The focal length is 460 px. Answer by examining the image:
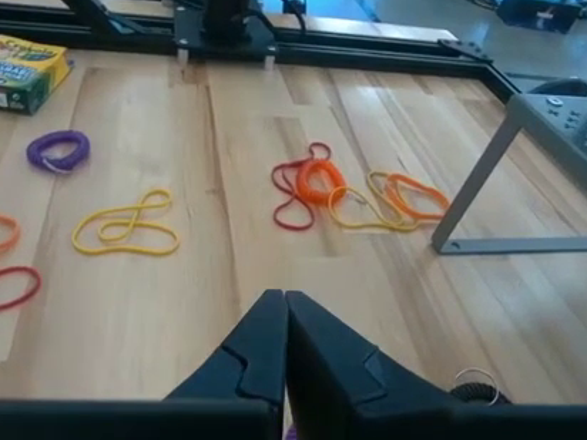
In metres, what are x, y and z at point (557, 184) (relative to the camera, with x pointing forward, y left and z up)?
(0.509, -0.273, 0.037)

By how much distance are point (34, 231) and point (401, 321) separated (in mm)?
268

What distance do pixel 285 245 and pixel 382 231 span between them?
8.8cm

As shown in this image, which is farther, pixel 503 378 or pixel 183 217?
pixel 183 217

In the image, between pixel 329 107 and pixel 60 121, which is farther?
pixel 329 107

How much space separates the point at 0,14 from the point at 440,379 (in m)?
0.607

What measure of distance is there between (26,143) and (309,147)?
0.862ft

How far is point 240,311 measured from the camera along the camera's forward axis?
1.000ft

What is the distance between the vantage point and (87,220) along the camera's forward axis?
33.4cm

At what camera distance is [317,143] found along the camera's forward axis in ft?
1.552

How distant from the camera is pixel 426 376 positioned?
0.299 meters

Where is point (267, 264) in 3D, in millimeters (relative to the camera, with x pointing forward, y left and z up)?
(340, 20, -33)

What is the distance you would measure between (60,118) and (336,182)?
0.267 m

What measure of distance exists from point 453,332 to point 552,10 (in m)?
4.400

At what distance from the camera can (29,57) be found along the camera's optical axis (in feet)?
1.458

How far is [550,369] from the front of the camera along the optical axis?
0.325 m

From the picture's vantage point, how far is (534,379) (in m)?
0.316

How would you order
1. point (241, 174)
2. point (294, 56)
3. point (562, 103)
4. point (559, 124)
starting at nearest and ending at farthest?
point (559, 124), point (562, 103), point (241, 174), point (294, 56)

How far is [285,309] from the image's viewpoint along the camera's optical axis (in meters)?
0.092

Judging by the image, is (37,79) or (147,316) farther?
(37,79)

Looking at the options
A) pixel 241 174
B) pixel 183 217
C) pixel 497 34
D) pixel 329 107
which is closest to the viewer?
pixel 183 217

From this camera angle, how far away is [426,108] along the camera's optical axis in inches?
22.89

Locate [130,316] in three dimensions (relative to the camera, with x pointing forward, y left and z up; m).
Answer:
(0.282, 0.104, -0.061)
